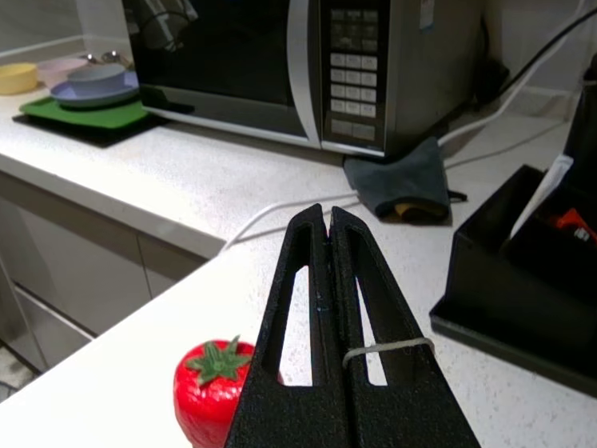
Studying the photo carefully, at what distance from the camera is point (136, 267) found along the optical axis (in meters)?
0.791

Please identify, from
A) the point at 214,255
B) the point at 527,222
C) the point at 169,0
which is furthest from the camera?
the point at 169,0

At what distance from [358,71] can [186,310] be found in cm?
36.4

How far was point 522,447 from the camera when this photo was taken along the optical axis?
353 mm

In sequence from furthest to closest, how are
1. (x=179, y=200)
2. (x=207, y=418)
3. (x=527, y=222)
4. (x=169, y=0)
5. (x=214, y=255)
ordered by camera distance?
(x=169, y=0), (x=179, y=200), (x=214, y=255), (x=527, y=222), (x=207, y=418)

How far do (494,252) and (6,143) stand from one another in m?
0.844

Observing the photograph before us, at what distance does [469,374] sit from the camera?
1.346 feet

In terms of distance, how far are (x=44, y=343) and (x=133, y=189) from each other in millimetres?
796

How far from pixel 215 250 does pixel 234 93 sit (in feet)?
0.915

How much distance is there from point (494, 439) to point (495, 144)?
0.538 m

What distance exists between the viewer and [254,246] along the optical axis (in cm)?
58.3

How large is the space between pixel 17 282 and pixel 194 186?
0.730 meters

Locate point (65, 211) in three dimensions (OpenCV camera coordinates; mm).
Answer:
(-389, -20, 857)

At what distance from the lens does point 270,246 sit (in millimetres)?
580

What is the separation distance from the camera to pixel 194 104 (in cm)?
83.7

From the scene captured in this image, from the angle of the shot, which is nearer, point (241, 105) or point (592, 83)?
point (592, 83)

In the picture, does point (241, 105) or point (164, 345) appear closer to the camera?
point (164, 345)

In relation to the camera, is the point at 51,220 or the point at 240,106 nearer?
the point at 240,106

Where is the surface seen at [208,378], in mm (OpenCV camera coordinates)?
(-58, 101, 330)

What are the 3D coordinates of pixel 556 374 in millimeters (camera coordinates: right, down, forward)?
(198, 116, 398)

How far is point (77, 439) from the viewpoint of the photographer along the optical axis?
36.8 centimetres

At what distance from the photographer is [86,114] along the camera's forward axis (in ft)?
3.098

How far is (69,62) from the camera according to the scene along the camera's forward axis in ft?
3.965
